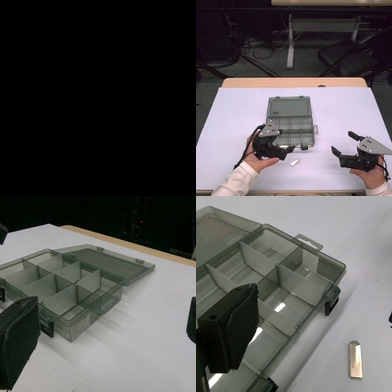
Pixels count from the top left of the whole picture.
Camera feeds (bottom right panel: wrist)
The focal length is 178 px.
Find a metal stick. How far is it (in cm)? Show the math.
Pixel: (355, 359)
Edges: (354, 340), (356, 377)
Size in pixels = √((356 − 354)² + (377 − 340)²) = 37 px
Real size ≈ 3.8 cm
Distance from the camera = focal length × real size / size in pixels = 178 × 3.8 / 37 = 18.3 cm
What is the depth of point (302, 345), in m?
0.195
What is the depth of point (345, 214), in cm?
34.8
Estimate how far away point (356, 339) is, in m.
0.205
